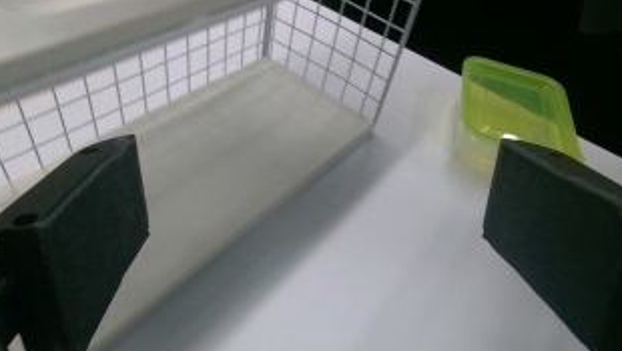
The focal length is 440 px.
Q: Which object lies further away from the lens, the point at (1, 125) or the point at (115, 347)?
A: the point at (1, 125)
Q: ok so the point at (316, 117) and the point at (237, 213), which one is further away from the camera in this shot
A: the point at (316, 117)
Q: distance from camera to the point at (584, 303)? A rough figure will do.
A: approximately 8 cm
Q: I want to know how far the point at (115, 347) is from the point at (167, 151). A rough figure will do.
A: approximately 17 cm
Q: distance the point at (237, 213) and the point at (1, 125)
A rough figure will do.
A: approximately 23 cm
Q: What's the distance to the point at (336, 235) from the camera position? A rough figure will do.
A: approximately 36 cm
